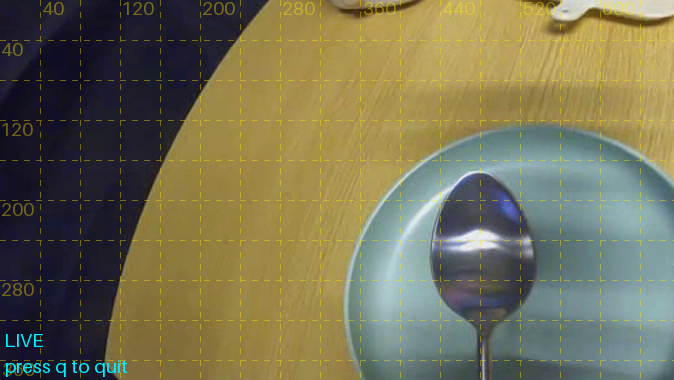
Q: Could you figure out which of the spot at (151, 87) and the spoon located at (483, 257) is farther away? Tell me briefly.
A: Probably the spot at (151, 87).
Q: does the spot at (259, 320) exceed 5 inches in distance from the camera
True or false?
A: true
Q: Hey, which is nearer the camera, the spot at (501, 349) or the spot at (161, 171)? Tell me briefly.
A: It's the spot at (501, 349).
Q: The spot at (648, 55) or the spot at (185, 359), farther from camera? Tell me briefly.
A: Farther: the spot at (185, 359)
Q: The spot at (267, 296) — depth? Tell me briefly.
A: It's 12.3 inches away.
